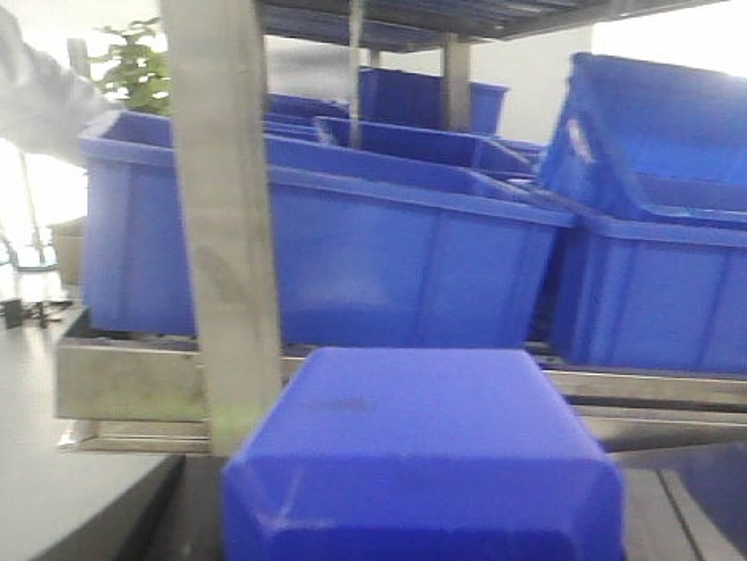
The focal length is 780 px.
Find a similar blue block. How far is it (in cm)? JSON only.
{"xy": [423, 512], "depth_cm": 7.8}
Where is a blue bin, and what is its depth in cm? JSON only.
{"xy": [402, 253], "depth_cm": 75.3}
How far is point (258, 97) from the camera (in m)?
0.56
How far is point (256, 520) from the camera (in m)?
0.08
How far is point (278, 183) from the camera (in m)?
0.69
